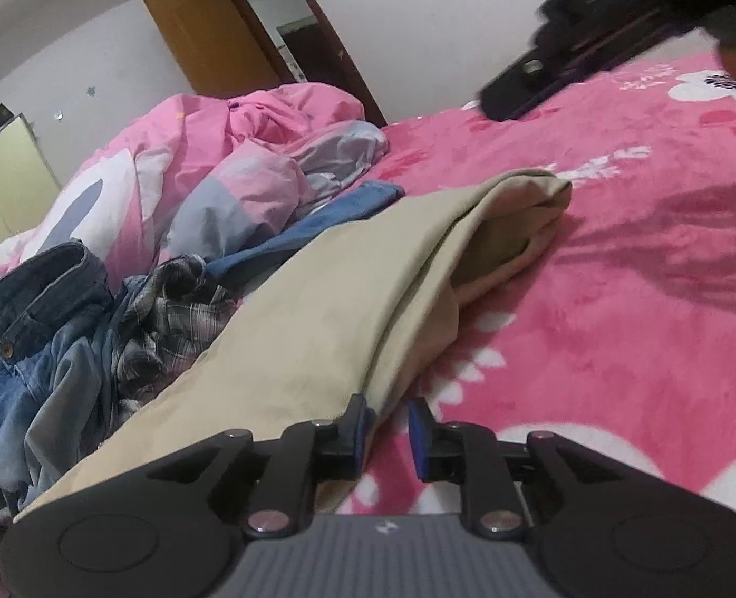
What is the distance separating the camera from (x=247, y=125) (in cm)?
86.1

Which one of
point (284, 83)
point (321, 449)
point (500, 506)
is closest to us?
point (500, 506)

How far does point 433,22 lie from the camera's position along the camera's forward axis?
1.44 meters

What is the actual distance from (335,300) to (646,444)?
168 mm

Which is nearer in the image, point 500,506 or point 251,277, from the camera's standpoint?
point 500,506

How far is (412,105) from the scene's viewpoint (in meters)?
1.91

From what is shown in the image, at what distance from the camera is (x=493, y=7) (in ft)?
3.92

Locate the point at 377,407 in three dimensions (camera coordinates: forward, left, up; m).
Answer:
(0.150, -0.004, -0.042)

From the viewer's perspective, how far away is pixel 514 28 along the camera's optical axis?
3.944 feet

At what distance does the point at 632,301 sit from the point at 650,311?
11 mm

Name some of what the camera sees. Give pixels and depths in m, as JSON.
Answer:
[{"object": "pink bedspread", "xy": [619, 322], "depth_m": 0.145}, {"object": "brown door", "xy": [213, 42], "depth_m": 2.052}, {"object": "beige garment", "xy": [329, 312], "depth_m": 0.212}, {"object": "plaid shirt", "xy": [171, 317], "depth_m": 0.367}, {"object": "crumpled pink quilt", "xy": [213, 154], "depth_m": 0.707}]

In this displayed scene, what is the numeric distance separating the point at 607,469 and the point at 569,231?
0.18 m

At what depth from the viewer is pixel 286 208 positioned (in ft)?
1.84

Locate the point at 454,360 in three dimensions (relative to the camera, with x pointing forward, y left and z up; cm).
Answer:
(18.6, -4.2, -3.0)

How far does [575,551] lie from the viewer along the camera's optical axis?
0.151ft

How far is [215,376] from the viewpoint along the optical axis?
0.26 meters

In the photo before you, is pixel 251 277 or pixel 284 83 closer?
pixel 251 277
